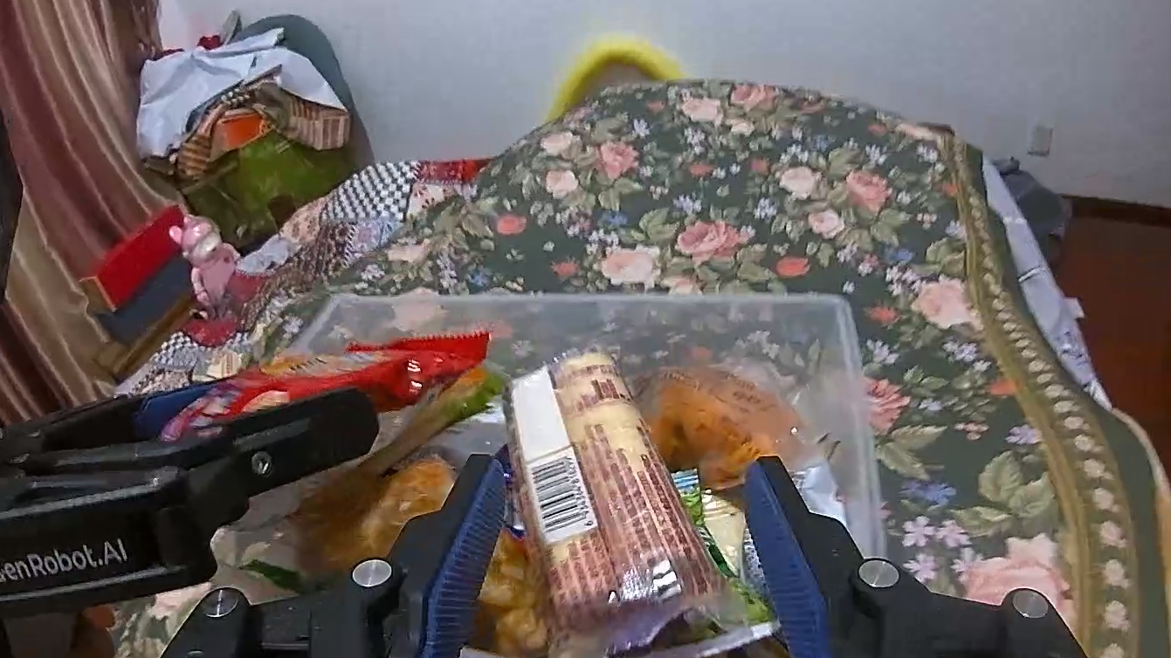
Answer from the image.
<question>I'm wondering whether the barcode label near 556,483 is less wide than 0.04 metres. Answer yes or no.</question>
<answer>Yes.</answer>
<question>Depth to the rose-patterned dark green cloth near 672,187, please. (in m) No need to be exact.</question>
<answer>0.53</answer>
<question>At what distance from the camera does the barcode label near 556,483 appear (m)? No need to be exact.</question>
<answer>0.15</answer>
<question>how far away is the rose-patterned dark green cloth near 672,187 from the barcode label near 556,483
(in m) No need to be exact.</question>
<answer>0.43</answer>
